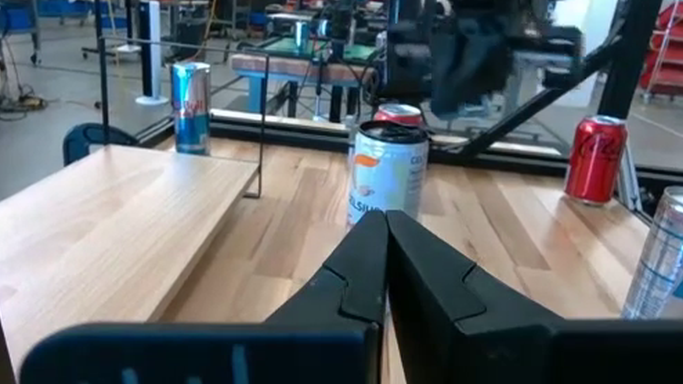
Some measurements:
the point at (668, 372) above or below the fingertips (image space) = below
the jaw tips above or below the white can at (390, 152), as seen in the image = below
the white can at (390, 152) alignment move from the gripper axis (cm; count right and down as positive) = [3.1, 8.7]
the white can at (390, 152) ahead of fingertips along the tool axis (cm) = 30.4
